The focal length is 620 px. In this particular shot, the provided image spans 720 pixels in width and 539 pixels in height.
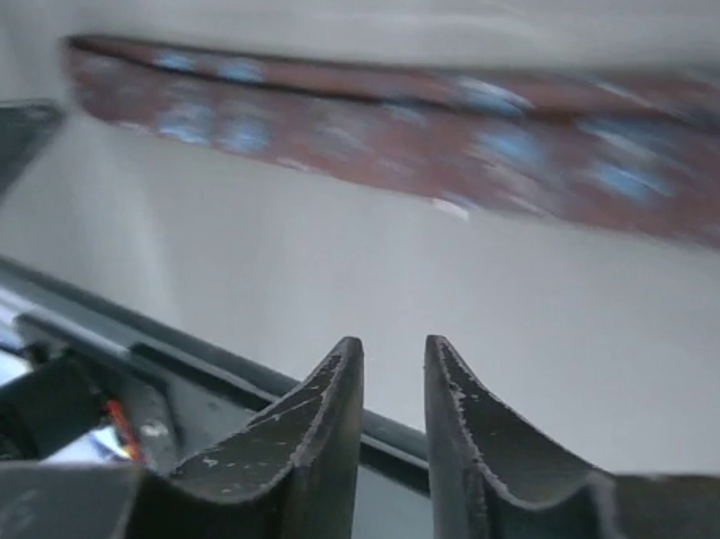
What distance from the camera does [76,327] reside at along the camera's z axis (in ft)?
1.577

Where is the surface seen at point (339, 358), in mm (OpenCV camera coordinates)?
(-4, 18, 125)

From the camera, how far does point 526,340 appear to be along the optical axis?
9.16 inches

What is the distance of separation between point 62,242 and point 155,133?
0.171 m

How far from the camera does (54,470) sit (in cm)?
3.5

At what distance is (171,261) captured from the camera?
0.367 metres

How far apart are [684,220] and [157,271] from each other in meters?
0.302

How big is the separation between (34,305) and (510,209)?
44.9 centimetres

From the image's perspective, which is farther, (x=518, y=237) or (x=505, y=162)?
(x=518, y=237)

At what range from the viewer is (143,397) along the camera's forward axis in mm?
446

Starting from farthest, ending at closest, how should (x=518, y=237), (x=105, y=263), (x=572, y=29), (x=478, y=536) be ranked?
(x=105, y=263) → (x=518, y=237) → (x=572, y=29) → (x=478, y=536)

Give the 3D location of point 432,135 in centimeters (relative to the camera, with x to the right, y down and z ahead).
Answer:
(2.5, -4.6, 20.8)

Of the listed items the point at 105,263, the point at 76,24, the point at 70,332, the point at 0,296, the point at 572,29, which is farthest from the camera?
the point at 0,296

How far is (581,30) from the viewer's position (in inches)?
6.88

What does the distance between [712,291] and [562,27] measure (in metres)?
0.092

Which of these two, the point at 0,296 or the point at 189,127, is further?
the point at 0,296

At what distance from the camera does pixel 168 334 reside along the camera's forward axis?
1.336 ft

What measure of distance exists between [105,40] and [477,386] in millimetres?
289

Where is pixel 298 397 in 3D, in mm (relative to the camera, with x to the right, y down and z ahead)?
(-10, 21, 104)

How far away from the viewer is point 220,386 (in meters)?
0.397

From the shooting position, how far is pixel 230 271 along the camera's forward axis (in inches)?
13.19

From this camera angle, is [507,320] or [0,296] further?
[0,296]

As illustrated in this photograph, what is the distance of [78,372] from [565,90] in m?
0.415
